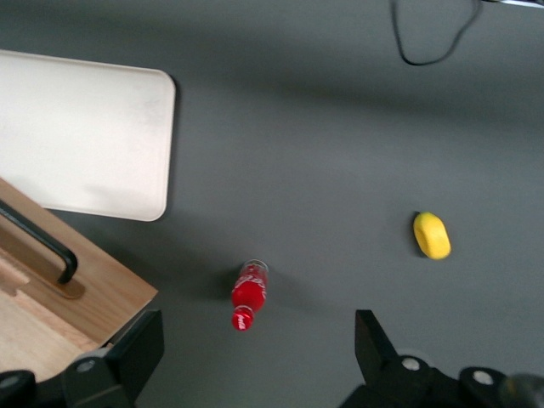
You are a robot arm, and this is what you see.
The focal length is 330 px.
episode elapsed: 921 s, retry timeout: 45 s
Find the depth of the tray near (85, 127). 59.0 centimetres or so.
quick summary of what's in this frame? A gray surface with small red and yellow items, a pale flat piece, a wooden piece and a dark cable, with black gripper parts along the bottom edge.
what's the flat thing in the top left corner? a white tray
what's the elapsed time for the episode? 921 s
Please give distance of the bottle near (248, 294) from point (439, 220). Roughly 34.8 centimetres.
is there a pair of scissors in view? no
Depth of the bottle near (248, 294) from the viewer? It's about 48.8 centimetres away.
